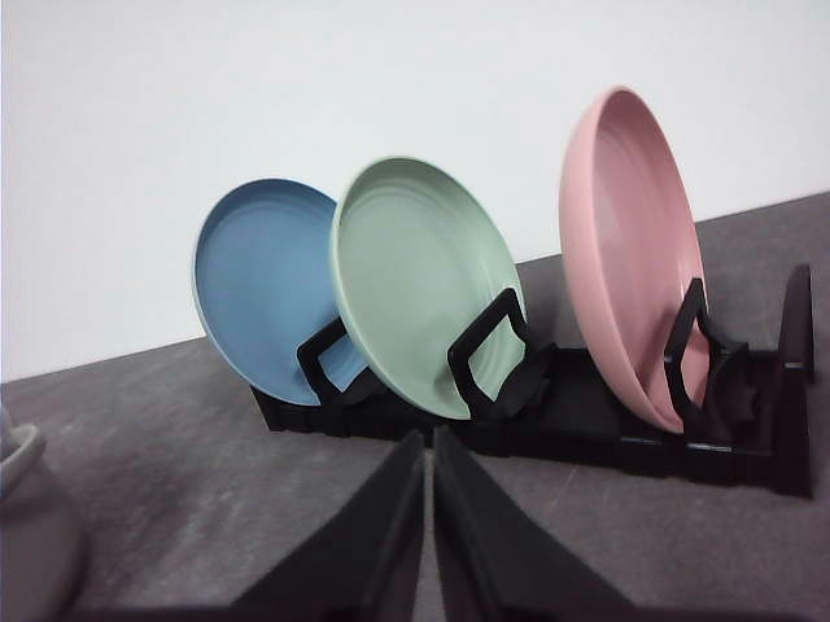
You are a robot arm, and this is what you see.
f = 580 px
The forward distance from the fingertips along the tool axis to the pink plate at (636, 248) is 11.0 inches.
Out of the rack at (584, 415) and the blue plate at (266, 277), the TCP is closer to the rack.
The off-center distance of the pink plate at (636, 248) from the gripper centerline is 5.6 inches right.
In the pointing direction, the distance still to close between the jaws and the green plate at (415, 292) is 12.3 inches.
Relative to the jaws, the side-to-side position of the green plate at (415, 292) is 0.3 inches left.
